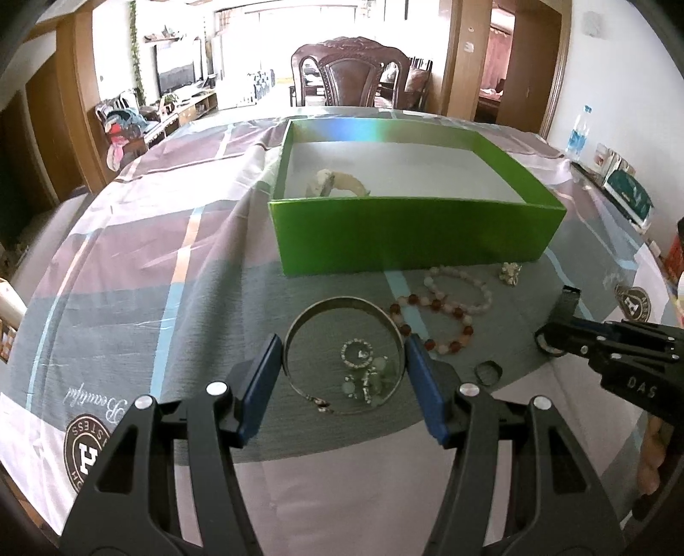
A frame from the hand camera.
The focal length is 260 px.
| depth at the green box located at (411, 233) (centimetres) | 19.0 |
| range to the small silver trinket located at (511, 273) (centimetres) | 21.2 |
| camera range to the dark wooden chair located at (351, 73) (centimetres) | 77.3 |
| extra camera distance the point at (355, 103) compared to the point at (187, 311) (centimetres) | 67.7 |
